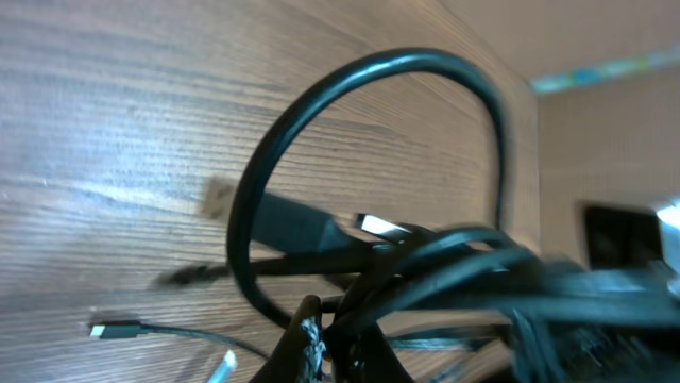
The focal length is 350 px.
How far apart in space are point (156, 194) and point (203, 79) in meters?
0.10

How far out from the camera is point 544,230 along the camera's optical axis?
0.85m

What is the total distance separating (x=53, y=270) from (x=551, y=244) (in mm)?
931

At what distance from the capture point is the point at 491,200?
0.67m

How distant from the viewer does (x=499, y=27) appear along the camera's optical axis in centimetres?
64.9

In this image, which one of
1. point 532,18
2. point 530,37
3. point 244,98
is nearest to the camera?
point 244,98

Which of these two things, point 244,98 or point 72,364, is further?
point 244,98

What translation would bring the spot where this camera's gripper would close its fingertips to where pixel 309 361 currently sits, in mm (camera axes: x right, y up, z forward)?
(-5, 4, -34)

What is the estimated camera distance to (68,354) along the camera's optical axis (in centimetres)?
22.1

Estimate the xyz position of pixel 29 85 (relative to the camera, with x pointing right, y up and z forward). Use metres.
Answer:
(-0.197, 0.067, 0.216)

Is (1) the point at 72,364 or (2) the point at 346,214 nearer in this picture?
(1) the point at 72,364

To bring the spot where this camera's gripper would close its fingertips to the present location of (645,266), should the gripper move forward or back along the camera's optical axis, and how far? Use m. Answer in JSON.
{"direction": "forward", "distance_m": 0.050}

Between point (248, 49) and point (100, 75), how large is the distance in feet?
0.42

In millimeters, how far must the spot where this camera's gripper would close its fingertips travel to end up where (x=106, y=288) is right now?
218

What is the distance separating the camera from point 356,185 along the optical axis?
1.357 ft

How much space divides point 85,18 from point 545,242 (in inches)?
37.19

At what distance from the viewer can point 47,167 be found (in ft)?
0.72

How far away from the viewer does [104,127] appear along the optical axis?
9.55 inches

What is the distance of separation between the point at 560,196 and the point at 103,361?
92.4 cm

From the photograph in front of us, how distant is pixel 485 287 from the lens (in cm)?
9.5

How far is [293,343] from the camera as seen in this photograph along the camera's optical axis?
6.6cm

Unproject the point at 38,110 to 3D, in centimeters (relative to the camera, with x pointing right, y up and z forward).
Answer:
(-19.4, 5.2, 21.9)

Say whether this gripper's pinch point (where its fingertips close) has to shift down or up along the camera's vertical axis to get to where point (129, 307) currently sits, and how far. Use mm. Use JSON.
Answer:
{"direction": "down", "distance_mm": 50}

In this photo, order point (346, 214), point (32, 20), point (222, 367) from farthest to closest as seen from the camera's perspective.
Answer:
point (346, 214), point (222, 367), point (32, 20)

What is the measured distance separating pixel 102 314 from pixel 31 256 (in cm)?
5.7

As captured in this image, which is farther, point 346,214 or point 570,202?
point 570,202

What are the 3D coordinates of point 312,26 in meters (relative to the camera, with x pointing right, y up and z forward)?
(-0.031, 0.184, 0.382)
